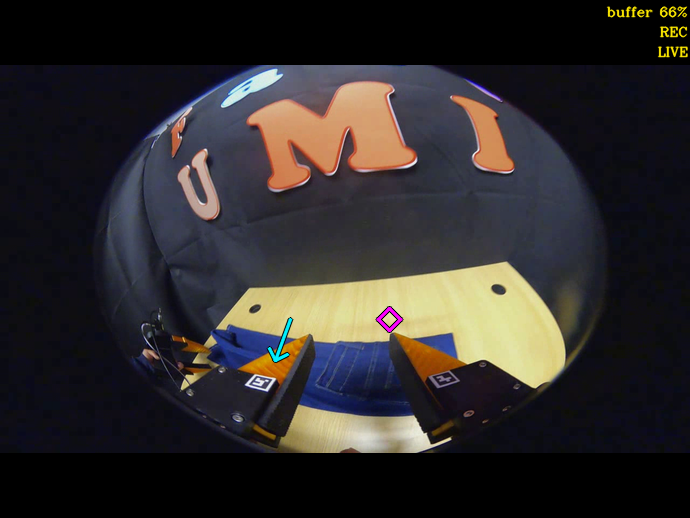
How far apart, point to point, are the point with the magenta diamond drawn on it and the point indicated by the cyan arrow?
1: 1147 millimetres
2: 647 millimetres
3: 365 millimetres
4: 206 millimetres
3
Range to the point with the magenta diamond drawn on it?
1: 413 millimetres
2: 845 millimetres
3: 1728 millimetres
1
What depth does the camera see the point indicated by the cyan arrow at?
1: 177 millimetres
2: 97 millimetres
2
